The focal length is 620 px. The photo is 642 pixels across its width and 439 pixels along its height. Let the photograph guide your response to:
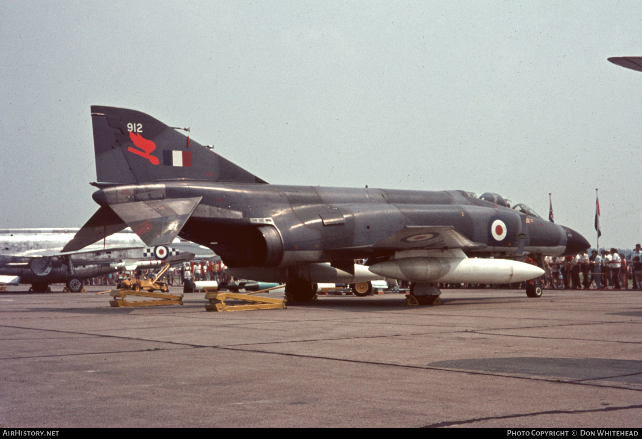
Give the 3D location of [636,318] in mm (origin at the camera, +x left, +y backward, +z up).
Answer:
(-5746, -11305, -1796)

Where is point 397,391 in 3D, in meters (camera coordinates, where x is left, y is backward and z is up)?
(-0.61, -4.95, -1.37)

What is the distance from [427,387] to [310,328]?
5243 mm

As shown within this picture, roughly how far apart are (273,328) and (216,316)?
3.06 m

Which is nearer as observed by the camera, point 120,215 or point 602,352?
point 602,352

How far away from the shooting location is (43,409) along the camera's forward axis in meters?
4.35

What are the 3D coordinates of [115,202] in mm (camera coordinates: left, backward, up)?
(4589, -13859, 387)

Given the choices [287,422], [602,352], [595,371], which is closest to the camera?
[287,422]

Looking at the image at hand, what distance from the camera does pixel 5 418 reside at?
4090 mm

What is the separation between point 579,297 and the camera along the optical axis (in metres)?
19.0

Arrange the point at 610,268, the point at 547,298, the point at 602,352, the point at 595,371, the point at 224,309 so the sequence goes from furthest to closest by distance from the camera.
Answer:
the point at 610,268
the point at 547,298
the point at 224,309
the point at 602,352
the point at 595,371

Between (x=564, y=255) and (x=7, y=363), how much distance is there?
18.0 metres

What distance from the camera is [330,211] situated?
1678 centimetres

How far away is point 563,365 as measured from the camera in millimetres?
6105

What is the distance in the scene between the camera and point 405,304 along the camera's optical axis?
53.8 feet

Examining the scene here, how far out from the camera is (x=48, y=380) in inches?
218

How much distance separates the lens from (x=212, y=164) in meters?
16.2

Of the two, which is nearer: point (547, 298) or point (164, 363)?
point (164, 363)

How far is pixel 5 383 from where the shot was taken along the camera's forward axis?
213 inches

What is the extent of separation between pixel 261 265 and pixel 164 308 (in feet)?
9.13

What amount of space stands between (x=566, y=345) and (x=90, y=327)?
25.2 ft

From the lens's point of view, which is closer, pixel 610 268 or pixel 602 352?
pixel 602 352

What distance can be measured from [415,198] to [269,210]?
16.5ft
